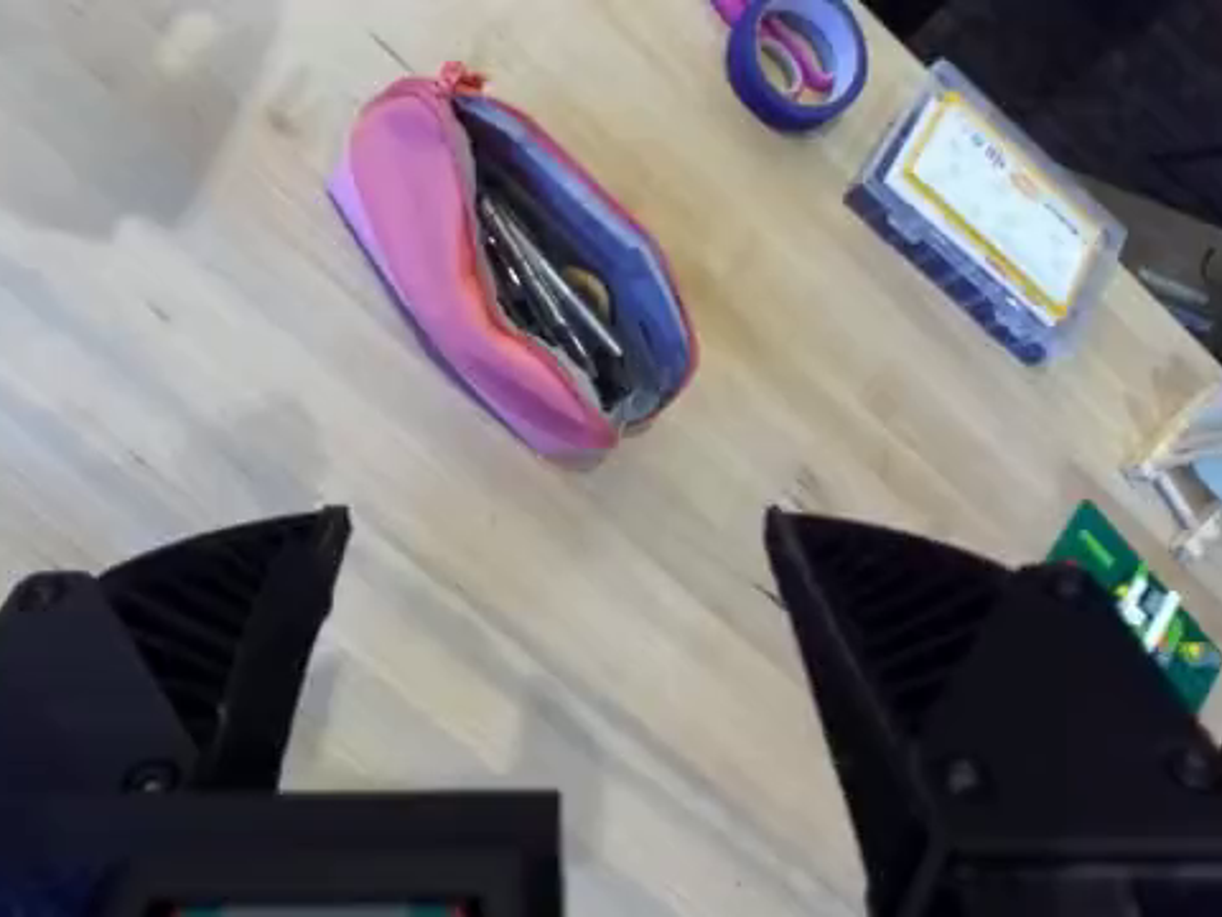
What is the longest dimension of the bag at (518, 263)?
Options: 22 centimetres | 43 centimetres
22 centimetres
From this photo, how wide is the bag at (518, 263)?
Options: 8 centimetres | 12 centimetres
12 centimetres
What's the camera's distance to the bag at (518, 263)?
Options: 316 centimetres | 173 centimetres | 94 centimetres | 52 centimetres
52 centimetres
